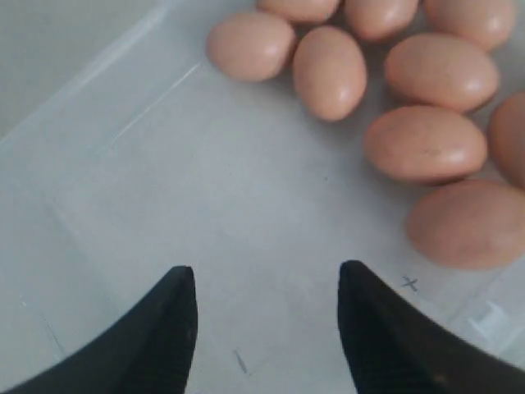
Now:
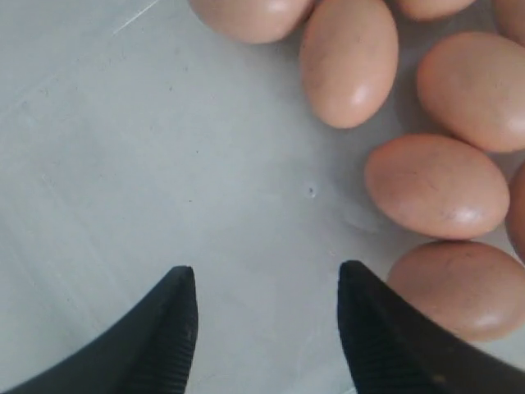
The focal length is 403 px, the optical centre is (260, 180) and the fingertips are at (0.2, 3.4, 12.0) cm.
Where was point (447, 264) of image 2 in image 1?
[449, 198]
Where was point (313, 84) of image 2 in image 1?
[304, 87]
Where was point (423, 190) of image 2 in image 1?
[410, 141]
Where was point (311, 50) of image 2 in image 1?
[298, 66]
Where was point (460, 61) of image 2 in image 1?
[410, 51]
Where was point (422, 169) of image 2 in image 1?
[405, 127]
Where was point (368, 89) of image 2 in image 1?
[346, 82]
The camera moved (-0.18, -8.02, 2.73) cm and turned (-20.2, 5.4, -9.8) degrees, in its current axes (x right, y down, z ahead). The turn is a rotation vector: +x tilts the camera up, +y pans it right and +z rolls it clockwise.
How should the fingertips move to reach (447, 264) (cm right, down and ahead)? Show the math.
Match in image 1: (449, 198)
Lens distortion: small
With the camera's turn undone = (449, 198) rotated by (20.2, -5.4, 9.8) degrees = (416, 84)
Parallax in y = 84 - 264 = -180 px
Pixels from centre = 84 - 180 = -96 px
Depth = (focal length * move down - pixels from centre * move ahead) / parallax = (403 * (-8.02) - (-96) * 2.73) / (-180) = (-3232.06 - (-262.08)) / (-180) = -2969.98 / (-180) = 16.5 cm
Right of the camera = (x - centre x) * depth / focal length = (447 - 260) * 16.5 / 403 = 7.7 cm
Down from the camera = (y - centre y) * depth / focal length = (264 - 180) * 16.5 / 403 = 3.4 cm
Offset = (right, down, depth) - fingertips = (7.7, 3.4, 16.5) - (0.2, 3.4, 12.0) = (7.5, 0.0, 4.5) cm
Between the fingers? no
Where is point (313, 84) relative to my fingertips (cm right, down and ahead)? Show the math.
Match in image 1: (304, 87)
Lens distortion: small
With the camera's turn undone = (304, 87) rotated by (20.2, -5.4, 9.8) degrees = (300, -74)
Parallax in y = -74 - 84 = -158 px
Pixels from centre = -74 - 180 = -254 px
Depth = (focal length * move down - pixels from centre * move ahead) / parallax = (403 * (-8.02) - (-254) * 2.73) / (-158) = (-3232.06 - (-693.42)) / (-158) = -2538.64 / (-158) = 16.1 cm
Right of the camera = (x - centre x) * depth / focal length = (313 - 260) * 16.1 / 403 = 2.1 cm
Down from the camera = (y - centre y) * depth / focal length = (84 - 180) * 16.1 / 403 = -3.8 cm
Offset = (right, down, depth) - fingertips = (2.1, -3.8, 16.1) - (0.2, 3.4, 12.0) = (1.9, -7.2, 4.1) cm
Between the fingers? no
